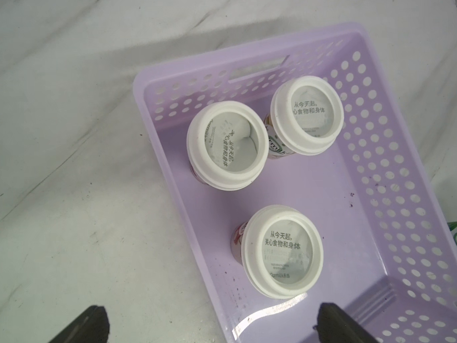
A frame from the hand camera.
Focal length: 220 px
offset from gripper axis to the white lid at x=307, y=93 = Right 9.4 centimetres; up 6.5 centimetres.
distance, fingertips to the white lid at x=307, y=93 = 19.5 centimetres.
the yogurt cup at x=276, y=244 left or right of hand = Right.
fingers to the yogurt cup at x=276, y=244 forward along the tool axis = 8.3 centimetres.
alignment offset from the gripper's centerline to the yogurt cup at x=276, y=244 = Right 5.9 centimetres; down 3.6 centimetres.
